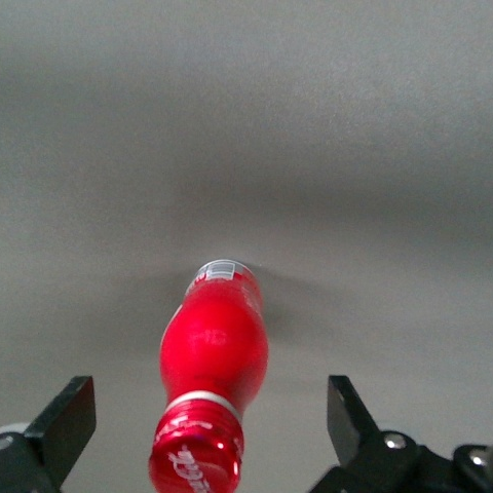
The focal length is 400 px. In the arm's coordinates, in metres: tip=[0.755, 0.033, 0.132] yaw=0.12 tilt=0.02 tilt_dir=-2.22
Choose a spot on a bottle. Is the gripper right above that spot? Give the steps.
Bottle: at (212, 354)
Spot straight below the gripper: (206, 383)
Gap right in the image ≈ 0.003 m
Gap up in the image ≈ 0.014 m
Image right, in the arm's axes = (cos(yaw), sin(yaw)) = (cos(0.12), sin(0.12)) = (0.993, 0.120)
Image up, in the arm's axes = (-sin(yaw), cos(yaw)) = (-0.120, 0.993)
Move = gap right × image right + gap up × image up = 0.003 × (0.993, 0.120) + 0.014 × (-0.120, 0.993) = (0.001, 0.014) m
Goal = tip + move = (0.755, 0.033) + (0.001, 0.014) = (0.756, 0.047) m
Length of the move = √(0.001² + 0.014²) = 0.014 m
Lined up (within 0.02 m)? 0.014 < 0.02, so yes
